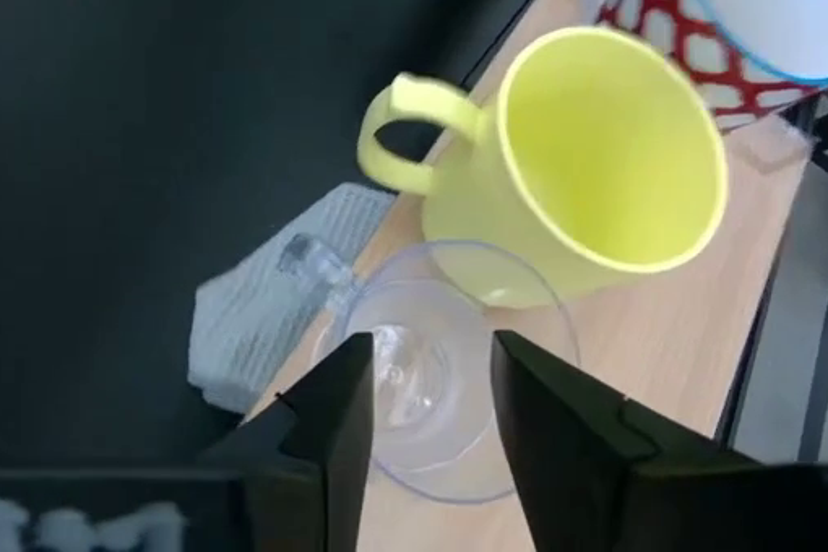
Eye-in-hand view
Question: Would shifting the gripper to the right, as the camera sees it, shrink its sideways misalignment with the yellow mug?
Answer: Yes

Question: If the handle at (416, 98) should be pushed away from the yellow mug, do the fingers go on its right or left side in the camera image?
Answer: Right

